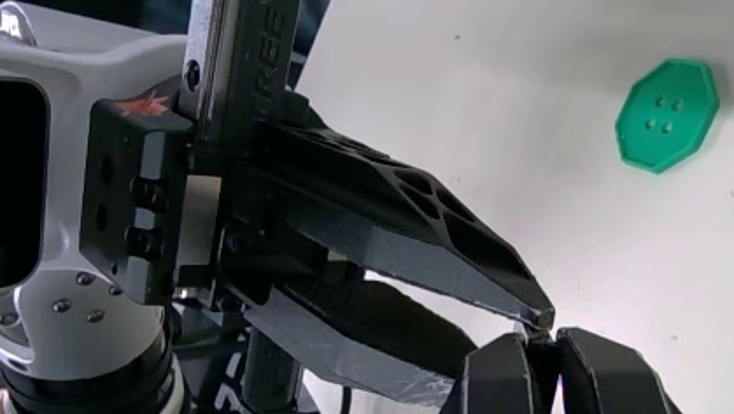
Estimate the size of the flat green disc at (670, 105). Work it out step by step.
Physical size ~ 4.4 cm
Edges: (645, 169), (689, 60)
Size in pixels = sqrt((689 - 645)**2 + (169 - 60)**2) = 118 px
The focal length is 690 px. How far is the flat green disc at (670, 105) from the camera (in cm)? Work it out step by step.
Distance = focal length * physical size / size in pixels = 690 * 4.4 / 118 = 25.7 cm
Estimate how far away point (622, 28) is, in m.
0.305
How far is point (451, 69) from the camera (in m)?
0.419
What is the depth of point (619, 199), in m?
0.282
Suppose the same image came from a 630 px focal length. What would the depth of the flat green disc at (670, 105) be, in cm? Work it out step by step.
Distance = focal length * physical size / size in pixels = 630 * 4.4 / 118 = 23.5 cm
